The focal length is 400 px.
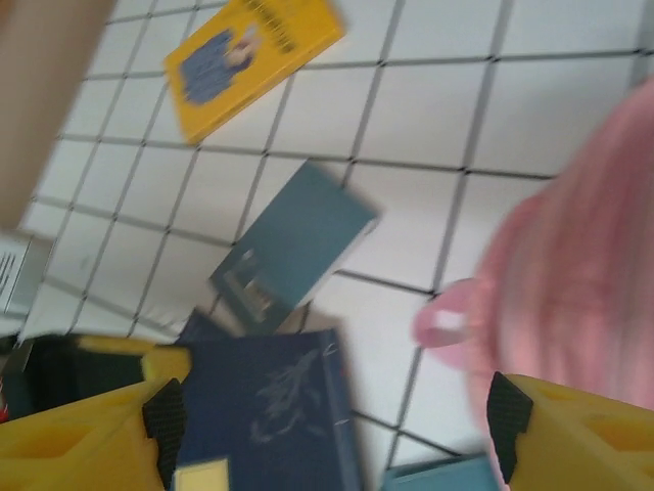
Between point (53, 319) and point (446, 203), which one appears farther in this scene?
point (53, 319)

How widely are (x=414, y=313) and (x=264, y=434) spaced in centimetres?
13.8

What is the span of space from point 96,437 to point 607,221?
0.23m

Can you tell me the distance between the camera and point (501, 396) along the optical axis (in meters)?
0.09

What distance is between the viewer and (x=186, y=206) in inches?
17.42

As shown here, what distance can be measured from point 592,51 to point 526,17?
0.06 meters

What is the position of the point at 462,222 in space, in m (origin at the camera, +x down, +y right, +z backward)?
(-0.021, 0.102, -0.304)

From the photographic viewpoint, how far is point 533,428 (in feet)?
0.24

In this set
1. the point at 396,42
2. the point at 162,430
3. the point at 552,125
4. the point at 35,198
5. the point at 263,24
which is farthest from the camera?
the point at 35,198

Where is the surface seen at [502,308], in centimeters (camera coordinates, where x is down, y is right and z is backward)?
(3.1, 9.2, -21.1)

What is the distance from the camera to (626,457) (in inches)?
2.30

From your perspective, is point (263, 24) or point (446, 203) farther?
point (263, 24)

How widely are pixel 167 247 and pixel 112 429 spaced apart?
15.62 inches

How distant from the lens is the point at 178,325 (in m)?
0.40

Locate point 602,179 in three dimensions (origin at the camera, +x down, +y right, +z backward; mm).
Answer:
(-35, 139, -201)

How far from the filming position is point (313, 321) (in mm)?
337

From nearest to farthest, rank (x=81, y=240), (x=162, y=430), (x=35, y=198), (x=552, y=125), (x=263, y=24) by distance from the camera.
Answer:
(x=162, y=430)
(x=552, y=125)
(x=263, y=24)
(x=81, y=240)
(x=35, y=198)

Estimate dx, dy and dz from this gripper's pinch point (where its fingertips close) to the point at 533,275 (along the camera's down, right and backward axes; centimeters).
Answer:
(-2.1, 10.4, -11.2)

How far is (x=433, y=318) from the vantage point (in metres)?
0.29

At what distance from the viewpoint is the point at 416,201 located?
0.32 m

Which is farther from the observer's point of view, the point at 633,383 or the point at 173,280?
the point at 173,280

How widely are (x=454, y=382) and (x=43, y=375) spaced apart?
24.2 cm

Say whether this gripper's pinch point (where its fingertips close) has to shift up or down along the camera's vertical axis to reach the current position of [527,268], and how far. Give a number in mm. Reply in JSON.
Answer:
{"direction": "up", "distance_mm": 25}

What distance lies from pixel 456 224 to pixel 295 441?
0.20 meters

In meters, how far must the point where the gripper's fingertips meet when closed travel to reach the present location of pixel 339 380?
0.22

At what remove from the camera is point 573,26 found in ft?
1.00

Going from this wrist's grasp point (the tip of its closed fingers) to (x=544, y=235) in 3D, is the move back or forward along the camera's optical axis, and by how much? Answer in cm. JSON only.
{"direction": "forward", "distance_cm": 11.3}
